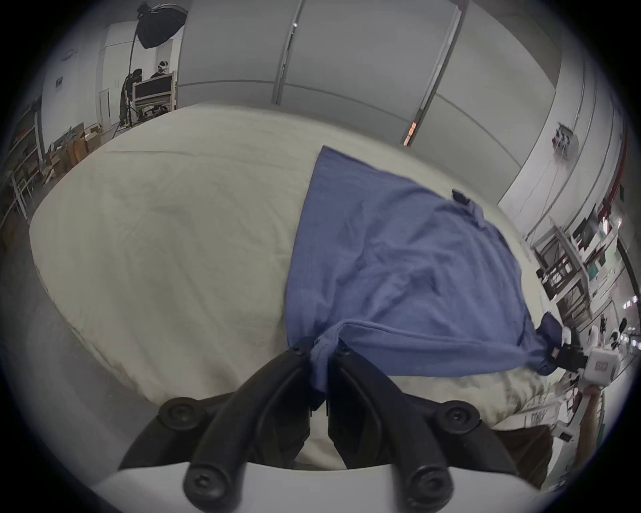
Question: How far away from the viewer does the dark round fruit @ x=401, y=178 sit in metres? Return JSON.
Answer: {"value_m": null}

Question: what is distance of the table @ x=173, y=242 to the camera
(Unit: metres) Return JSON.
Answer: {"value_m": 0.166}

